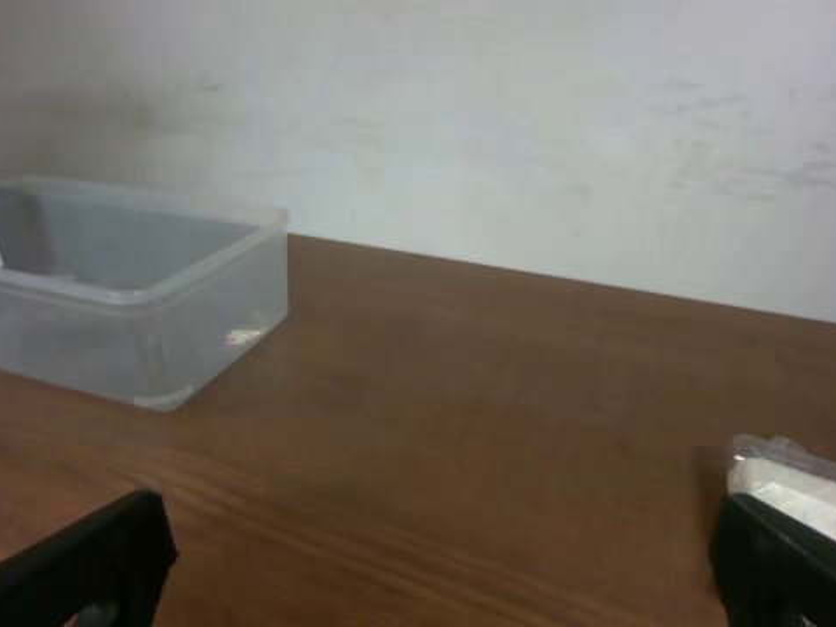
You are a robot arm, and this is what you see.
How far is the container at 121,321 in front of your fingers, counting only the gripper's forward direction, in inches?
10in.
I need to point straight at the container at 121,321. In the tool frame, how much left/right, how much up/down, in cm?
Left: 20cm, down: 8cm.
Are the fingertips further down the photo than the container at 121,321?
Yes.
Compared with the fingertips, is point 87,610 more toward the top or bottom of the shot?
Bottom.
